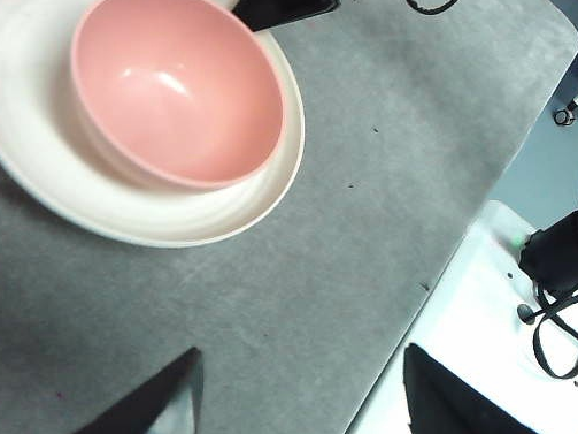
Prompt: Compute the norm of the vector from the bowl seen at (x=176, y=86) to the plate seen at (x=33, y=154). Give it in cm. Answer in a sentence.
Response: The Euclidean distance from the bowl seen at (x=176, y=86) to the plate seen at (x=33, y=154) measures 12.0 cm.

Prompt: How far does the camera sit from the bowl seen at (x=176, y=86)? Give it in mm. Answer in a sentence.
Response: Seen from the camera, the bowl seen at (x=176, y=86) lies at a depth of 399 mm.

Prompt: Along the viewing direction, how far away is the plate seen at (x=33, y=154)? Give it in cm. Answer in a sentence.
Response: From the lens, the plate seen at (x=33, y=154) is about 32.2 cm away.

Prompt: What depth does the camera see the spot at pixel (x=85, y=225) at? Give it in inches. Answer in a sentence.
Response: Seen from the camera, the spot at pixel (x=85, y=225) lies at a depth of 12.0 in.

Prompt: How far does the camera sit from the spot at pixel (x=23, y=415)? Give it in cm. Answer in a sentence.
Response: The spot at pixel (x=23, y=415) is at a depth of 27.5 cm.

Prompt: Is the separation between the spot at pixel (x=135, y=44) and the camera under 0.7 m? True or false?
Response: True

